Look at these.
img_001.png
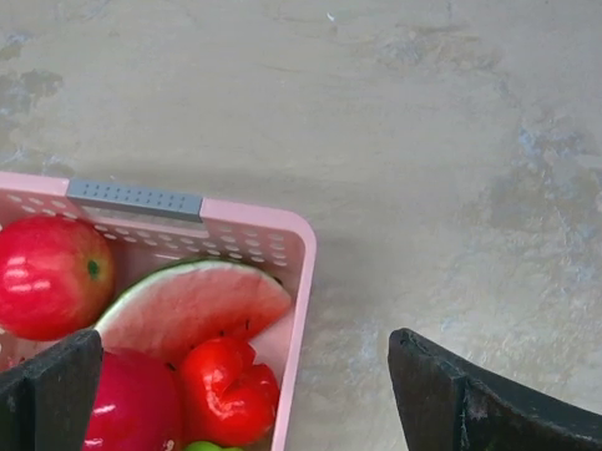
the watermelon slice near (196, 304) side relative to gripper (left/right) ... left
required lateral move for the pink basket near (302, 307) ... right
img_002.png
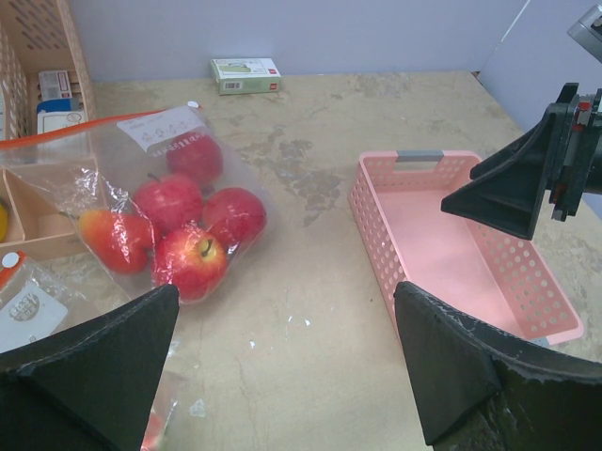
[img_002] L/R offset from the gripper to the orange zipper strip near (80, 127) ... left by 0.237 metres
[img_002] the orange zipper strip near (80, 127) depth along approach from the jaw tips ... 0.270 metres
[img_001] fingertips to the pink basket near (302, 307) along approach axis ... 0.065 metres
